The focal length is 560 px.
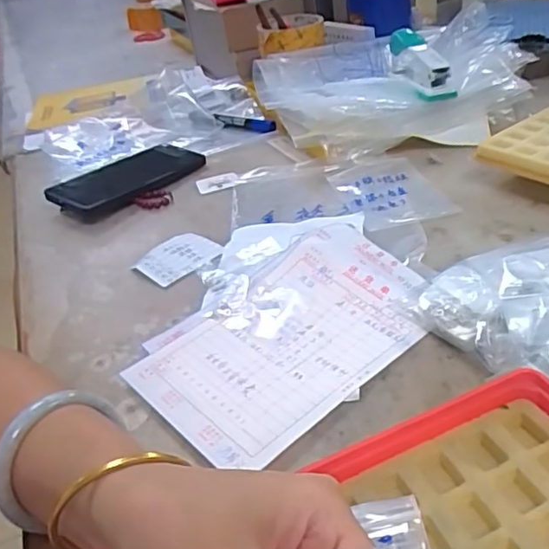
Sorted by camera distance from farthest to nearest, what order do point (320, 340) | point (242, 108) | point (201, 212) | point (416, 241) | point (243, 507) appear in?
point (242, 108) > point (201, 212) > point (416, 241) > point (320, 340) > point (243, 507)

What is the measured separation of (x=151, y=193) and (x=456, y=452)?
434 millimetres

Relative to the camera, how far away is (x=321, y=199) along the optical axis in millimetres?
558

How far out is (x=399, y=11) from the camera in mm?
776

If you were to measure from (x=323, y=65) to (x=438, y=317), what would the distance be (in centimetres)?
43.8

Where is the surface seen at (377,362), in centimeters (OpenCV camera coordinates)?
(6.5, 5.6, 35.7)

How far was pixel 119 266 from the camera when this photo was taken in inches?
20.33

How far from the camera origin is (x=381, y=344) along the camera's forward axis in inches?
14.69

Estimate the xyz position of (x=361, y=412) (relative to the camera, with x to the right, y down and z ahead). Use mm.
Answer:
(52, 82, 334)

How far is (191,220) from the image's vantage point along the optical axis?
0.572 metres

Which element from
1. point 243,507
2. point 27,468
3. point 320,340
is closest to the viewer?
point 243,507

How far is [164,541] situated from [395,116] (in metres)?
0.494

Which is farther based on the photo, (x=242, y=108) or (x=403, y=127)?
(x=242, y=108)

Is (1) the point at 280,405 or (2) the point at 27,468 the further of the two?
(1) the point at 280,405

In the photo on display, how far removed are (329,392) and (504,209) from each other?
25.8cm

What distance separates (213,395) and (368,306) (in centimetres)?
12.7

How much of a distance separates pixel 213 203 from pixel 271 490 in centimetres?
42.0

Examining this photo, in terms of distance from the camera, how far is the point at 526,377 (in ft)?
0.955

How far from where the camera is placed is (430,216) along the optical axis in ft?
1.628

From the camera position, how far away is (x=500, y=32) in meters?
0.610

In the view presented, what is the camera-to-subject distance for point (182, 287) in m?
0.465

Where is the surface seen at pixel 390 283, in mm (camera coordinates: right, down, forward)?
(85, 7, 411)

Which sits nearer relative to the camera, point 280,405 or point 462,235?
point 280,405
